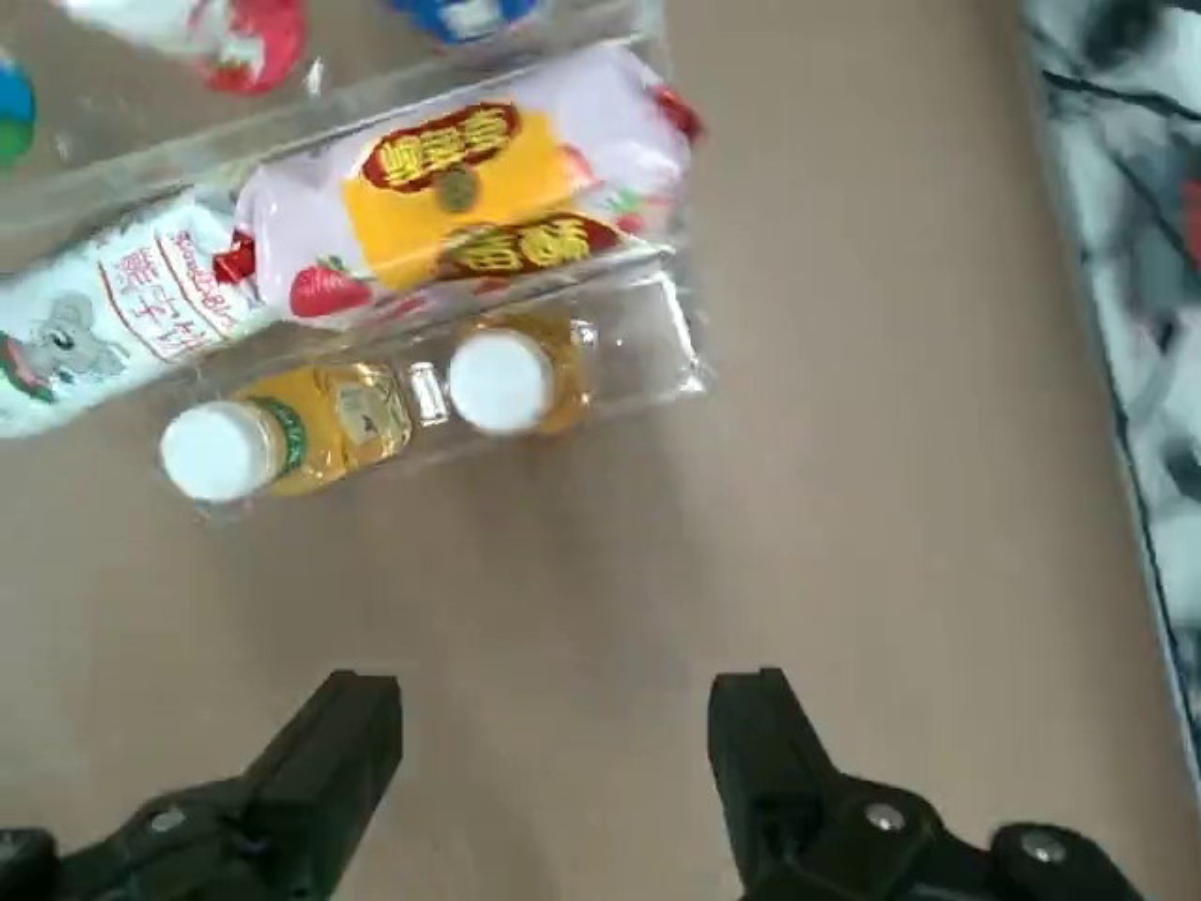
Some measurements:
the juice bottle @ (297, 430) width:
6 centimetres.
